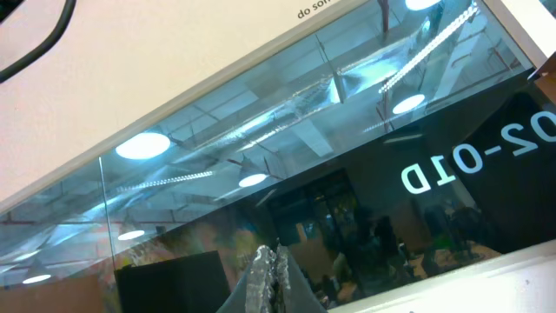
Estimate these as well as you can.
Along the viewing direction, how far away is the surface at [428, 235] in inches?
32.3 inches
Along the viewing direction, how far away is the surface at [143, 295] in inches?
46.2 inches
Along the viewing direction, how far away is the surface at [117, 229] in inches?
50.1 inches
